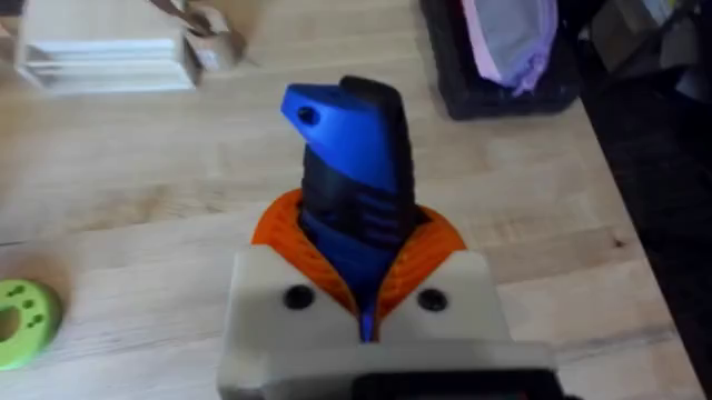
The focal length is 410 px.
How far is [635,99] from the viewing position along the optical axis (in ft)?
5.31

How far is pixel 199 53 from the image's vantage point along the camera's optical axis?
50.9 centimetres

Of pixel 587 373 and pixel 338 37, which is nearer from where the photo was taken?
pixel 587 373

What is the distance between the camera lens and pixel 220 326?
0.44 metres

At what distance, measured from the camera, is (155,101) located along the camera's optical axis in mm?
523

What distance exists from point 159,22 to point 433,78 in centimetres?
36.2

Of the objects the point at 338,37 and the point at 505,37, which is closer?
the point at 505,37

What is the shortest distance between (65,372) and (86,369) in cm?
2.0

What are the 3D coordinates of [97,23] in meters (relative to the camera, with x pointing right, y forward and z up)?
(-0.319, 0.492, 0.206)

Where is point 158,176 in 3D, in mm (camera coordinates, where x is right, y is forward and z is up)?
(-244, 492, 21)

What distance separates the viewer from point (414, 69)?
57.8 cm

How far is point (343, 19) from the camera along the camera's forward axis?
59.4 cm

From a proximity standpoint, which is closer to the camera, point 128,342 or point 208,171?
point 128,342

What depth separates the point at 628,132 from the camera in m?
1.57

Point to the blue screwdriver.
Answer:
[350, 157]

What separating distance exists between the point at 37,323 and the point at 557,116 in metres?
0.67

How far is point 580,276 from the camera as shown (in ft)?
1.64

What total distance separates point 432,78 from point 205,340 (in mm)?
441

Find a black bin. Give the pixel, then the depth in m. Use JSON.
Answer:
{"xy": [501, 78], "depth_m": 0.475}
